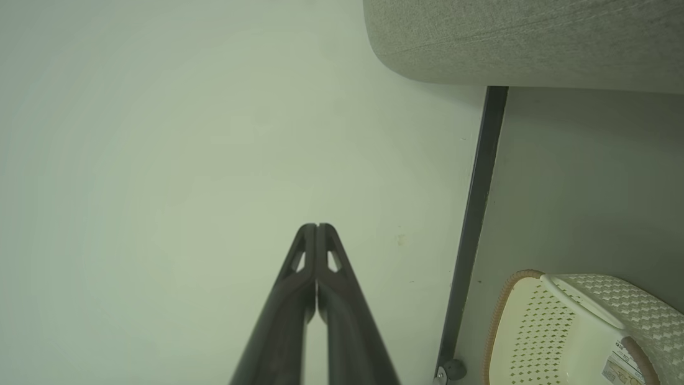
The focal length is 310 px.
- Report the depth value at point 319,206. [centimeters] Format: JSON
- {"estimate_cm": 66.9}
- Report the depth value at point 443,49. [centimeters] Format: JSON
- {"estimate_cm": 30.0}
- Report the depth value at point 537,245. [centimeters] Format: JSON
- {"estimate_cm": 60.0}
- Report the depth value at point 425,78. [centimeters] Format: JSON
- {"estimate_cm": 45.5}
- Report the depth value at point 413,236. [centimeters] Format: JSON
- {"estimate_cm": 74.3}
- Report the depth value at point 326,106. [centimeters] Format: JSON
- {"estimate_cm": 59.7}
